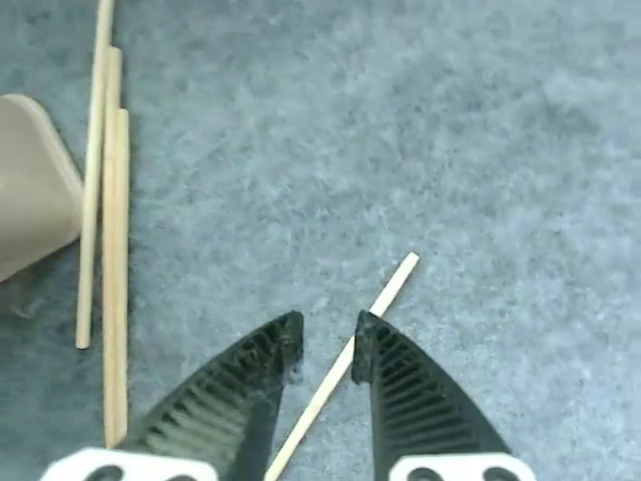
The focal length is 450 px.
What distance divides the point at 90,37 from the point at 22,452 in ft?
0.664

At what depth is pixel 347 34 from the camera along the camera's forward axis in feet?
0.599

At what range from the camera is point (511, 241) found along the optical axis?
0.595ft

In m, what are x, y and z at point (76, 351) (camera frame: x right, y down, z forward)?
(-0.120, 0.052, 0.213)

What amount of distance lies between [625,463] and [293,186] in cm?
17.8

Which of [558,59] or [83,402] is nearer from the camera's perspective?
[558,59]

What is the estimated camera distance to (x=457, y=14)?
0.176 metres

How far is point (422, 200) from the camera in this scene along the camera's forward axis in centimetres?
18.5

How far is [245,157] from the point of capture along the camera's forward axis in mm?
192

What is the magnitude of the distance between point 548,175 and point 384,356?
0.112 metres

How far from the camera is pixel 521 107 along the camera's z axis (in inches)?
6.93

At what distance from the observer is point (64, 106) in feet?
0.669

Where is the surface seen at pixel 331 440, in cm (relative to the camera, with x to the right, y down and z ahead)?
(0.0, 8.8, 20.0)

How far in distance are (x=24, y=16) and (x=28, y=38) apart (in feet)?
0.034

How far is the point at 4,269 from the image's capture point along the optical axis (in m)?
0.204

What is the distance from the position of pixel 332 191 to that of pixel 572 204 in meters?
0.094

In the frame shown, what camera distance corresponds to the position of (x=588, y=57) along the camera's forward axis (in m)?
0.172

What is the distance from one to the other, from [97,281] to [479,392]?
0.576ft

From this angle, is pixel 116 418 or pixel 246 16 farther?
pixel 116 418

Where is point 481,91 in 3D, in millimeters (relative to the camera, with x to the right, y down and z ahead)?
(59, -58, 177)

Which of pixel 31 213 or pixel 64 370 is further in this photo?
pixel 64 370
